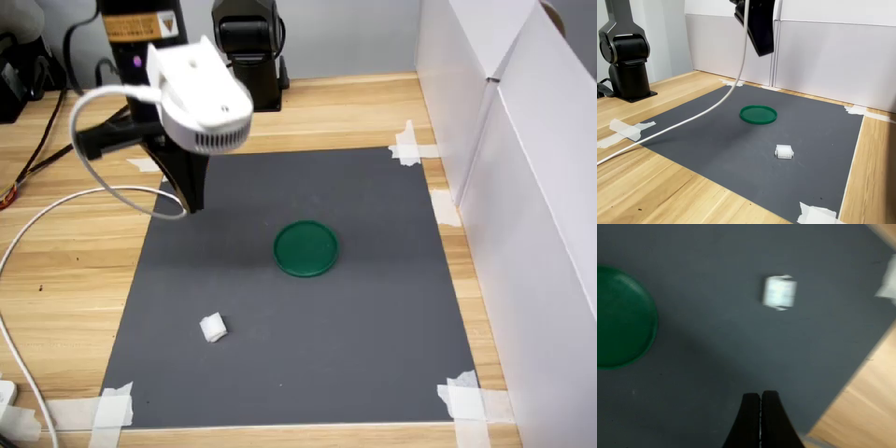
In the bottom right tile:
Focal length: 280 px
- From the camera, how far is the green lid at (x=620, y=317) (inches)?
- about 9.6 in
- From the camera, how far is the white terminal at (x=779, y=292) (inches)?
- about 9.9 in
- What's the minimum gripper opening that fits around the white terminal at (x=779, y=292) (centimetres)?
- about 3.0 cm
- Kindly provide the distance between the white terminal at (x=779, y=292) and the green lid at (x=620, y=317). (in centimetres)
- about 13.8 cm
